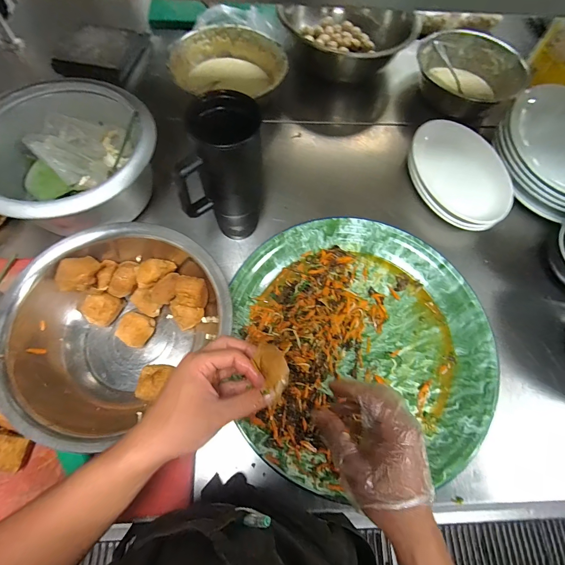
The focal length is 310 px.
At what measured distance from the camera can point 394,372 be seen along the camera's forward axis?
511 mm

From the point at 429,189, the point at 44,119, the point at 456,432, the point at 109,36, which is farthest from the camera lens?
the point at 109,36

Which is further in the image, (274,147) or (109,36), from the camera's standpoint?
(109,36)

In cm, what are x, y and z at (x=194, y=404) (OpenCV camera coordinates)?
(-7.7, 10.7, 27.5)

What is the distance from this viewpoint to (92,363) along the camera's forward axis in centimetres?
47.0

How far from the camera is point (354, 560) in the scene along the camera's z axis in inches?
16.74

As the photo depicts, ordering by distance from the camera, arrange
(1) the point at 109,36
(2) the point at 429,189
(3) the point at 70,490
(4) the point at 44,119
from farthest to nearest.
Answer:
(1) the point at 109,36
(2) the point at 429,189
(4) the point at 44,119
(3) the point at 70,490

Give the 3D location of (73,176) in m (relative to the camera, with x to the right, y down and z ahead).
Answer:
(-0.385, -0.194, 0.574)

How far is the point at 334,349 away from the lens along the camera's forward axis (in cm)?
50.8

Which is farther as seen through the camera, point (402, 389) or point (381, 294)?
point (381, 294)

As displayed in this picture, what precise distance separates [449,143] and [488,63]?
0.377 meters

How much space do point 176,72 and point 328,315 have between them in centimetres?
67.3

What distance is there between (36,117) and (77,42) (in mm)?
374

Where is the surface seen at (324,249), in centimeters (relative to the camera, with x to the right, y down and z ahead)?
(8.0, -6.2, 59.2)

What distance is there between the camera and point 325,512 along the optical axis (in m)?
0.457

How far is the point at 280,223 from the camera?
25.53 inches

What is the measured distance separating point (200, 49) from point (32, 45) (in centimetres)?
48.8

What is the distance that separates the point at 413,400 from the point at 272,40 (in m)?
0.827

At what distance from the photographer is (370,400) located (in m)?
0.300

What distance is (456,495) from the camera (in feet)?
1.493

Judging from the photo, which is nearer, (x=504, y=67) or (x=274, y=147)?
(x=274, y=147)

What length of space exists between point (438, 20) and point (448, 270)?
838 millimetres

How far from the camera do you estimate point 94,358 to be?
47.7cm
